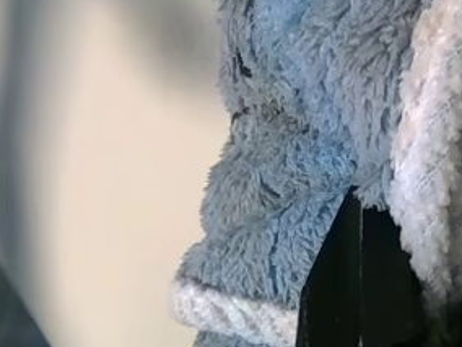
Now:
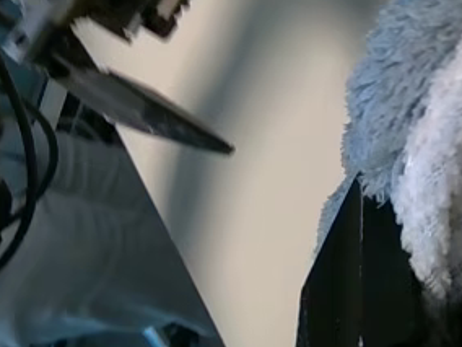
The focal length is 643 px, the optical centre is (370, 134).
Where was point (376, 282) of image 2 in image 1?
on the gripper
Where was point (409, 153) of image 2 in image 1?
moved
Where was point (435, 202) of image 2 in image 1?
moved
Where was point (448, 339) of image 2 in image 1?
on the gripper
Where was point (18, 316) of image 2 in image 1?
out of view
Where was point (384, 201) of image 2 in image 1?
on the gripper
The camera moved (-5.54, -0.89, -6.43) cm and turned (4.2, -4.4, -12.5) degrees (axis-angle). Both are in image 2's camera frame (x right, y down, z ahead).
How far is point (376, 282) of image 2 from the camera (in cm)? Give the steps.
Match in image 1: it moves with the camera, so can't triangulate
Depth by eye ≈ 8.7 cm
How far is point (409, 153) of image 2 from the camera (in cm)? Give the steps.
Match in image 1: it moved, so can't triangulate
Depth by eye ≈ 9.5 cm
